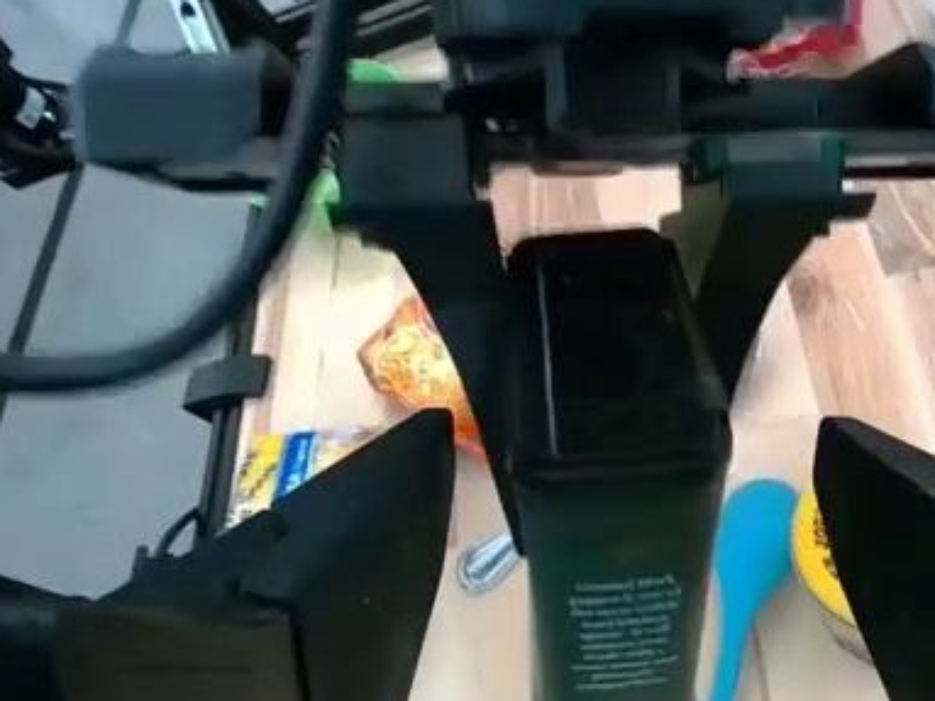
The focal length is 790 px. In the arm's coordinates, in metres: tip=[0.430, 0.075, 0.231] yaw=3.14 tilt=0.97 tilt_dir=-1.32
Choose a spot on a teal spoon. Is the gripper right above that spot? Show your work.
Teal spoon: at (755, 514)
Spot straight below the gripper: (641, 448)
Error right in the picture ≈ -0.012 m (as if seen from straight overhead; perspective puts the point's pixel right of the landing spot)
Error up in the picture ≈ 0.064 m (as if seen from straight overhead; perspective puts the point's pixel below the landing spot)
Picture right, in the arm's axes = (cos(yaw), sin(yaw)) = (cos(3.14), sin(3.14)) = (-1.000, 0.002)
Picture up, in the arm's axes = (-sin(yaw), cos(yaw)) = (-0.002, -1.000)
Move = error right × picture right + error up × picture up = -0.012 × (-1.000, 0.002) + 0.064 × (-0.002, -1.000) = (0.012, -0.064) m
Goal = tip + move = (0.430, 0.075) + (0.012, -0.064) = (0.442, 0.011) m
Distance to move = √(0.012² + (-0.064)²) = 0.065 m
Lined up (within 0.02 m)? 0.065 ≥ 0.02, so no
